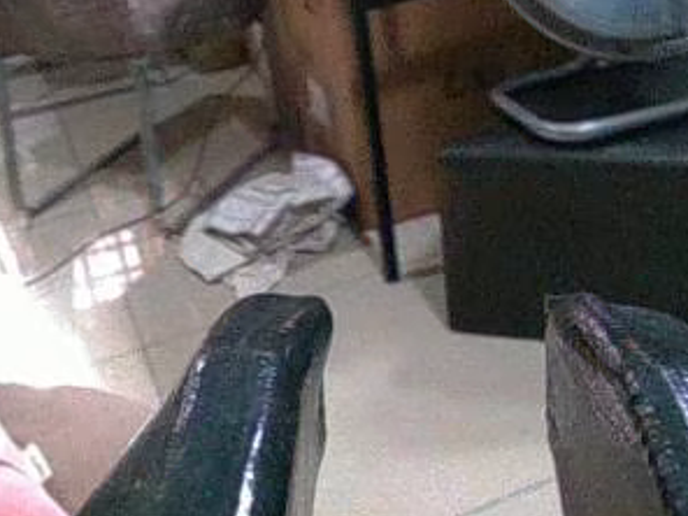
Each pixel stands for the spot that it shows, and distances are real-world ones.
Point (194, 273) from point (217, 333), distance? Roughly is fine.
Measured in 3D, the distance from point (194, 273) to point (217, 333) is 1.6 m.

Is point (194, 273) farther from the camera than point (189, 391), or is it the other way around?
Of point (194, 273) and point (189, 391), the more distant from the viewpoint is point (194, 273).

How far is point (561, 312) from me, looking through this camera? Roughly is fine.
The distance from the camera to point (561, 312) comes out to 0.1 m.

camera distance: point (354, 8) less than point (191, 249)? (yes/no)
yes

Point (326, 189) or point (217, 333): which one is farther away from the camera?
Of point (326, 189) and point (217, 333), the one farther from the camera is point (326, 189).

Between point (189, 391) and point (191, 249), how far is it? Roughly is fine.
Measured point to point, point (191, 249) and point (189, 391) are 1.6 m apart.

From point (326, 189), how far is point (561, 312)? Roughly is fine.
Between point (326, 189) and point (561, 312), the distance is 1.5 m.

